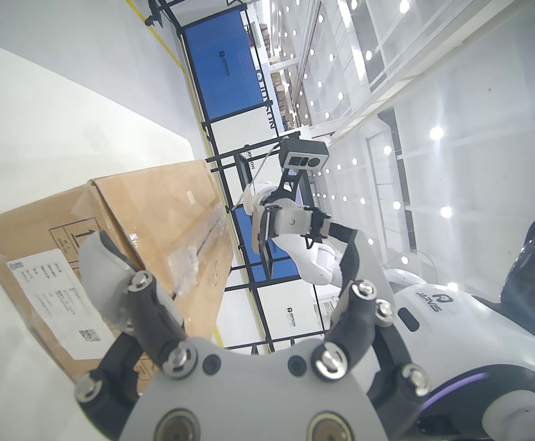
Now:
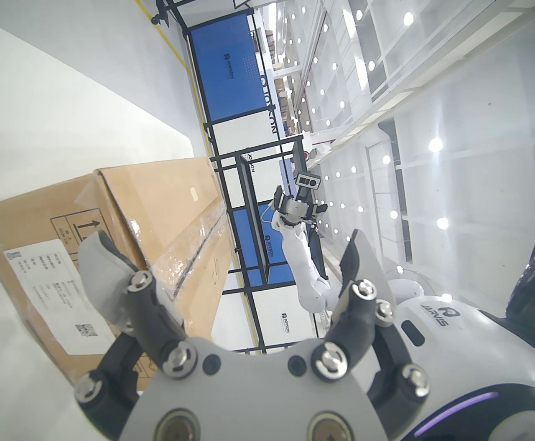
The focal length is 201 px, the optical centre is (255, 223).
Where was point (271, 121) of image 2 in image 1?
[269, 116]
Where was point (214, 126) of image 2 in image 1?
[212, 124]
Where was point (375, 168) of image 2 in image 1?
[376, 159]
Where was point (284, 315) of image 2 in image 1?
[289, 309]
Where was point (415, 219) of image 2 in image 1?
[418, 209]
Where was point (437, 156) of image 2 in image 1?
[438, 145]
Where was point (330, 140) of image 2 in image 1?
[330, 133]
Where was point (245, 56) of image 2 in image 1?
[240, 52]
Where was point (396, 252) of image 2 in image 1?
[400, 242]
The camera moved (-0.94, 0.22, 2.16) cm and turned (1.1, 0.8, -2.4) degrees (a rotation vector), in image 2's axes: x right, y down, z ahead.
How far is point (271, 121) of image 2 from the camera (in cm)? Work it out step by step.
Match in image 1: (269, 116)
Lens distortion: small
Without the rotation = (269, 116) rotated by (-1.1, -0.8, 2.4) degrees = (270, 122)
Disparity in x = 270 - 271 = -1 px, too small to triangulate
Estimated depth ≈ 305.8 cm
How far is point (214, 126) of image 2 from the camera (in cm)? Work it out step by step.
Match in image 1: (212, 124)
Lens distortion: small
Without the rotation = (212, 124) rotated by (-1.1, -0.8, 2.4) degrees = (214, 127)
Disparity in y = 127 - 126 = 1 px, too small to triangulate
Estimated depth ≈ 309.0 cm
